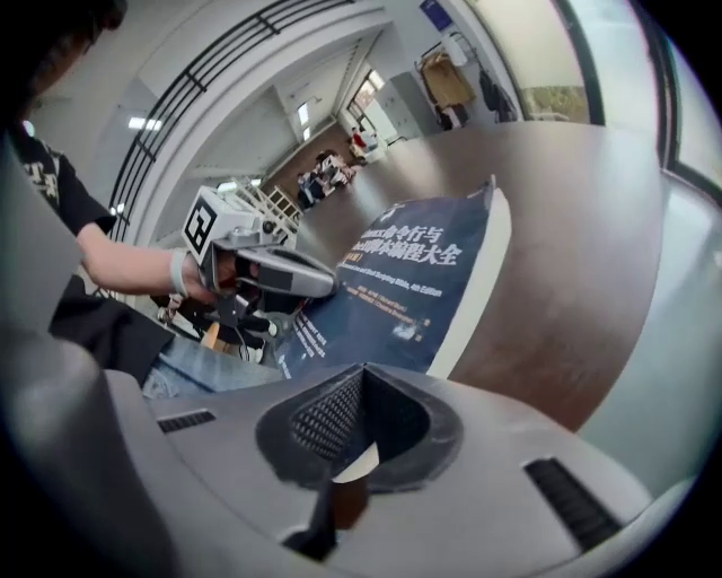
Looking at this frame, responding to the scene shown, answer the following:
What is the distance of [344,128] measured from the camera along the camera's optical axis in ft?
16.03

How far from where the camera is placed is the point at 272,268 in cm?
14.8

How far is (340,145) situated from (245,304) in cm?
723.1

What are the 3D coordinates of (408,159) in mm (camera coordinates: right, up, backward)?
(169, 442, -519)

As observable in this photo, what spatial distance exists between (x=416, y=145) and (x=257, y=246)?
821mm

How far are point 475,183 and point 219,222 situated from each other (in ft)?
1.16

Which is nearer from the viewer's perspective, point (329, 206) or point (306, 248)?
point (306, 248)

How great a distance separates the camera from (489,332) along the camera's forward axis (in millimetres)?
100

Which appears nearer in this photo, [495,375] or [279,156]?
[495,375]

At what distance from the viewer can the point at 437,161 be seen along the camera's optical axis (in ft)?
1.21

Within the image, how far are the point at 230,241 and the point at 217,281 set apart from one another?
0.04 m

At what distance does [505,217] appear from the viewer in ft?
0.41

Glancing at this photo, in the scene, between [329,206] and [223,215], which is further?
[329,206]

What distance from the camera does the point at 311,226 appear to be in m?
0.67

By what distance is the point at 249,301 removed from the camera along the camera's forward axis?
18.0cm

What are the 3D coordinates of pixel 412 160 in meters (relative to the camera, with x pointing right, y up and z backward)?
(0.170, 0.413, -0.490)

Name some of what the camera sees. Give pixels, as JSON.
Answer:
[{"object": "book", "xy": [395, 283]}]

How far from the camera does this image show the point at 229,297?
0.17 m
